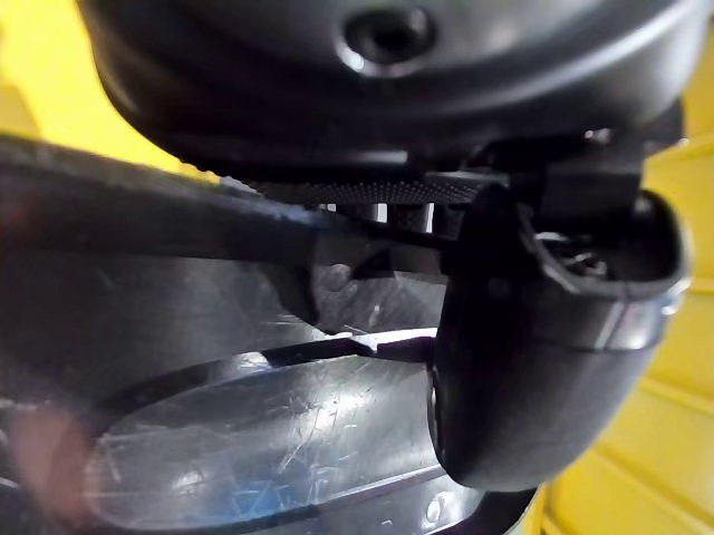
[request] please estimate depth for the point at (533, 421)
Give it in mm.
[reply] 63 millimeters
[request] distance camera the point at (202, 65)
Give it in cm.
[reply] 4.4 centimeters
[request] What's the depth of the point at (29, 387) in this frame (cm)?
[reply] 9.5 centimeters
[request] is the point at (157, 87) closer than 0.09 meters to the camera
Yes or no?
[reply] yes
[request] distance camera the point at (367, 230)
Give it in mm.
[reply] 82 millimeters
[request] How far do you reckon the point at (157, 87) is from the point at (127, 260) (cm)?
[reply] 5.7 centimeters
